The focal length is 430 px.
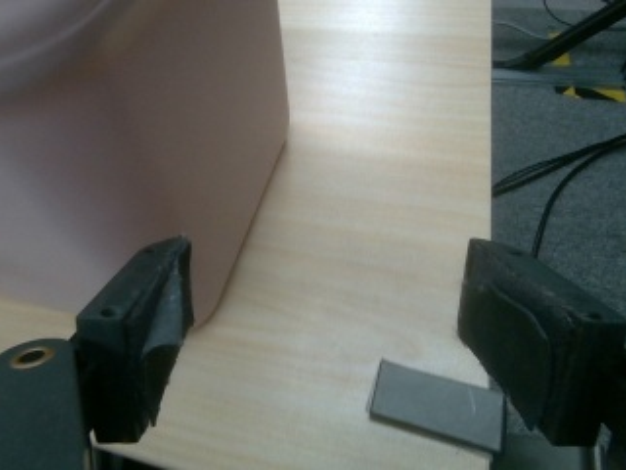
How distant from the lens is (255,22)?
0.168m

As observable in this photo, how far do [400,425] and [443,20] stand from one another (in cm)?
27.4

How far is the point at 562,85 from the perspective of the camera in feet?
3.851

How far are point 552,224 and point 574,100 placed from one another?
423 mm

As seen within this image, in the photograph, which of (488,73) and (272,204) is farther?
(488,73)

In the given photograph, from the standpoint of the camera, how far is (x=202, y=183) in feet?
0.475

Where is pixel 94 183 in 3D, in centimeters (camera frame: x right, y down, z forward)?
(-5.5, -1.3, 10.4)

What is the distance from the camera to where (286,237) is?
0.665 ft

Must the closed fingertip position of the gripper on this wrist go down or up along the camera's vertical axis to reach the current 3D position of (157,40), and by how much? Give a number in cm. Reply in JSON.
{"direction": "up", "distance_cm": 5.5}

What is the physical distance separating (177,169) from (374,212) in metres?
0.109

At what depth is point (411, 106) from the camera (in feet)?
0.832

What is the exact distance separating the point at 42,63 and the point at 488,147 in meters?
0.210

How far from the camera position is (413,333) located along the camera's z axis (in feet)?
0.566

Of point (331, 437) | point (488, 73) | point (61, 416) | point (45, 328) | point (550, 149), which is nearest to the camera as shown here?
point (61, 416)

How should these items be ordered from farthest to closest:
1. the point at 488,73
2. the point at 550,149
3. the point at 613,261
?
the point at 550,149 → the point at 613,261 → the point at 488,73

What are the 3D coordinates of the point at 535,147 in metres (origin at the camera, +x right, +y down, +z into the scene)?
(0.531, -0.210, 1.052)

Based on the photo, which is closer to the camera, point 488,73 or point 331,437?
point 331,437

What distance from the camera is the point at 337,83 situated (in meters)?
0.271

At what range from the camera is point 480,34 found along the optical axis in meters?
0.293

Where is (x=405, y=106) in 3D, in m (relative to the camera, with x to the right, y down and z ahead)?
(0.054, -0.075, 0.254)

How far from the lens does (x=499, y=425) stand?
0.148 meters

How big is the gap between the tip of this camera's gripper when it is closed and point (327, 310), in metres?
0.072

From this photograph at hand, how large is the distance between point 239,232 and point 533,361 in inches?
5.36

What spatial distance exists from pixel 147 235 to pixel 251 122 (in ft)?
0.281

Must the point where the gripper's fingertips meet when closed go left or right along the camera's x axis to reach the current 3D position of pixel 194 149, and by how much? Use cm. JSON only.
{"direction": "left", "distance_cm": 4.0}

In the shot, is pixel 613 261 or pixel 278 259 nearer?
pixel 278 259

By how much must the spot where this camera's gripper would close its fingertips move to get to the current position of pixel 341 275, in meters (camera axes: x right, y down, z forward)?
(0.010, 0.011, 0.077)
